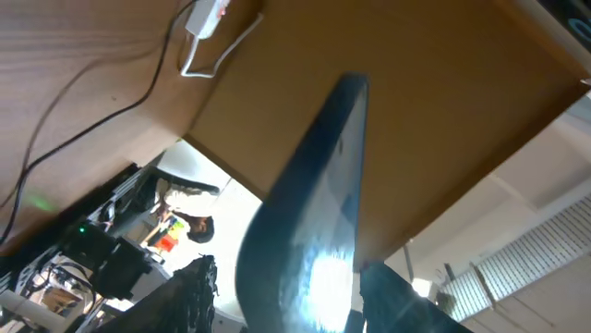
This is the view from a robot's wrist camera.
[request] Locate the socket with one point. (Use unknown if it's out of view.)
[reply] 205,19
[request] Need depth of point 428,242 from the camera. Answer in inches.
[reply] 107 inches
